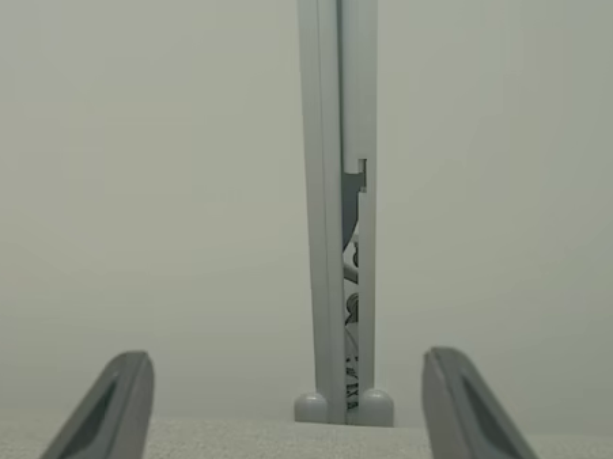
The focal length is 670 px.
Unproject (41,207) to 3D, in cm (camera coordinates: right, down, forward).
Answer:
(-28.5, -2.4, 71.5)

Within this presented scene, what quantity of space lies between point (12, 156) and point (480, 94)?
18.85 inches

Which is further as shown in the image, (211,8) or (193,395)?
(193,395)

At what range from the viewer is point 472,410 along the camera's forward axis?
0.314 feet

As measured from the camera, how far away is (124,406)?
0.092 metres

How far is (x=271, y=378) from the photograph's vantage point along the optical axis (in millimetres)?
742

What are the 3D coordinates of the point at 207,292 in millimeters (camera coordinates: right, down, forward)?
(-107, 68, 722)

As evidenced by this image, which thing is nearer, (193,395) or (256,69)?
(256,69)

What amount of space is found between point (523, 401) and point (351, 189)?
294mm

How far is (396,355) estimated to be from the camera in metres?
0.729

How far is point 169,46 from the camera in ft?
2.147

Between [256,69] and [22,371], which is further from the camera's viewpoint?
[22,371]

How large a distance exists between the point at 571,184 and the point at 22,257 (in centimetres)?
57.7

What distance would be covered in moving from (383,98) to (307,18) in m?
0.104

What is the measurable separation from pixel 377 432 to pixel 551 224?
0.313m

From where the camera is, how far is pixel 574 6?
2.006 feet

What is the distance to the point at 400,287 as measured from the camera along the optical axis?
70.7 centimetres

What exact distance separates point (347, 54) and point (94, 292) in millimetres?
371

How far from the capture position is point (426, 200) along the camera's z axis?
67.7cm

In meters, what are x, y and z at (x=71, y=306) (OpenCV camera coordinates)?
(-0.263, 0.086, 0.743)

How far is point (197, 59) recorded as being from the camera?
655 mm
